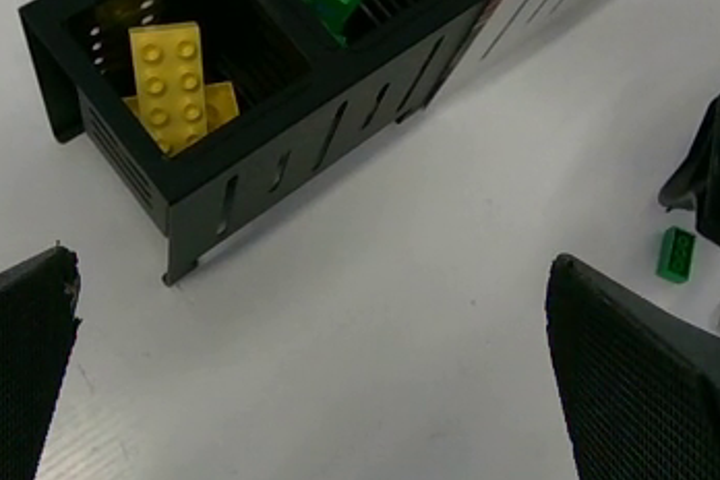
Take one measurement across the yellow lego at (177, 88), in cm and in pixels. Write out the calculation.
True size ≈ 3.2 cm
Edge pixels: (136, 92), (204, 86)
Size in pixels = √((204 - 136)² + (92 - 86)²) = 68 px
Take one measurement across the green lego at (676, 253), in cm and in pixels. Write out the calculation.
True size ≈ 3.1 cm
Edge pixels: (672, 280), (681, 231)
Size in pixels = √((681 - 672)² + (280 - 231)²) = 50 px
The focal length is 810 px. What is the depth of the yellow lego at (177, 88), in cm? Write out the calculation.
Distance from the camera = focal length × true size / size in pixels = 810 × 3.2 / 68 = 38.1 cm
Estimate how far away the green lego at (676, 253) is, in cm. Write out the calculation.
Distance from the camera = focal length × true size / size in pixels = 810 × 3.1 / 50 = 50.2 cm
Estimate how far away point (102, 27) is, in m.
0.357
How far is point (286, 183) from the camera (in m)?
0.418
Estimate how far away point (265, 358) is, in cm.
42.8
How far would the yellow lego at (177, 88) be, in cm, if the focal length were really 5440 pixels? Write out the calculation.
Distance from the camera = focal length × true size / size in pixels = 5440 × 3.2 / 68 = 256.0 cm
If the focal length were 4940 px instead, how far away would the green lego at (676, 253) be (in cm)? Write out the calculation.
Distance from the camera = focal length × true size / size in pixels = 4940 × 3.1 / 50 = 306.3 cm
